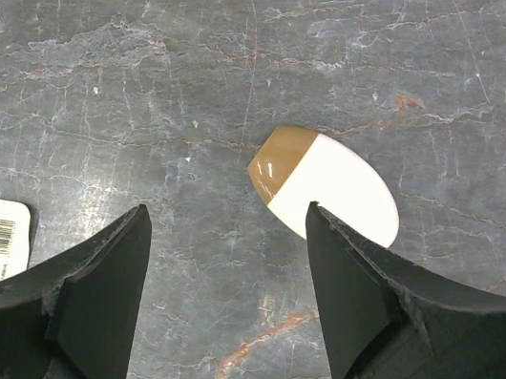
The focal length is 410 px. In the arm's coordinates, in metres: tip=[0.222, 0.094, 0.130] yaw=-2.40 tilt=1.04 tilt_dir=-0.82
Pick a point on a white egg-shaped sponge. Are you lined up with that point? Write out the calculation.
White egg-shaped sponge: pixel (329, 182)
Spot straight below the gripper: (233, 222)
Error right in the picture ≈ 0.058 m
Error up in the picture ≈ 0.022 m
Picture right, in the arm's axes = (cos(yaw), sin(yaw)) = (cos(-2.40), sin(-2.40)) = (-0.737, -0.675)
Picture up, in the arm's axes = (-sin(yaw), cos(yaw)) = (0.675, -0.737)
Move = error right × picture right + error up × picture up = 0.058 × (-0.737, -0.675) + 0.022 × (0.675, -0.737) = (-0.028, -0.055) m
Goal = tip + move = (0.222, 0.094) + (-0.028, -0.055) = (0.194, 0.039) m
Distance to move = √((-0.028)² + (-0.055)²) = 0.062 m
Lined up (within 0.02 m)? 0.062 ≥ 0.02, so no
